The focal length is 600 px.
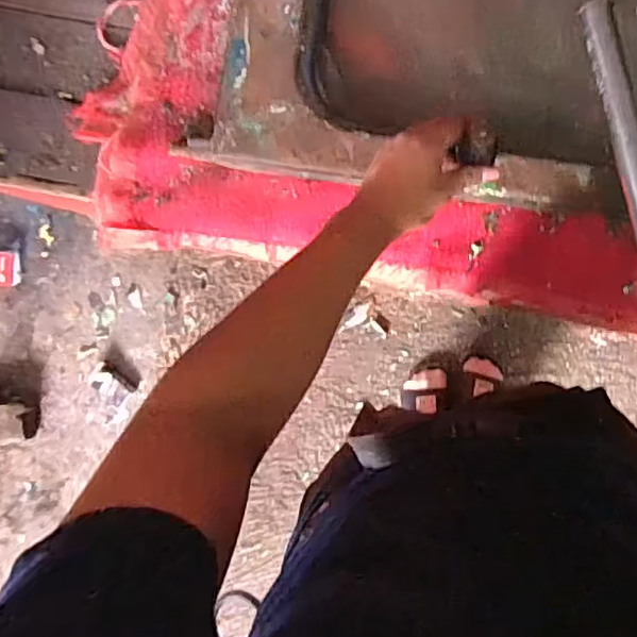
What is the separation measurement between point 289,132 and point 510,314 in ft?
2.66

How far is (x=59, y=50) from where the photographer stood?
772 millimetres

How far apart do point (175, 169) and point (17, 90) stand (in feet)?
0.69

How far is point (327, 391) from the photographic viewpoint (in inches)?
54.59

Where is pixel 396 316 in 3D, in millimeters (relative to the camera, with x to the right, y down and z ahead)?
(191, -10, 1351)

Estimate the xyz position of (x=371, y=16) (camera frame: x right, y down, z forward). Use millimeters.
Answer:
(64, -335, 640)

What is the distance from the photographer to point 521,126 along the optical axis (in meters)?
0.61

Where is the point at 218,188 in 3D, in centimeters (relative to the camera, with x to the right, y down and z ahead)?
(-10.0, -15.2, 72.3)

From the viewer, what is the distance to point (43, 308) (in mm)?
1606

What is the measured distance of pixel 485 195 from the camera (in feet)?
2.02

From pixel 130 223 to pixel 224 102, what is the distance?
0.18 metres

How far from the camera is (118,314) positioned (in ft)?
5.09

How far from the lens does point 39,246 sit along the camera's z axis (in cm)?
160.7

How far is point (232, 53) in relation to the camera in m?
0.65

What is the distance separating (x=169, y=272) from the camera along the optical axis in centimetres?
145.0
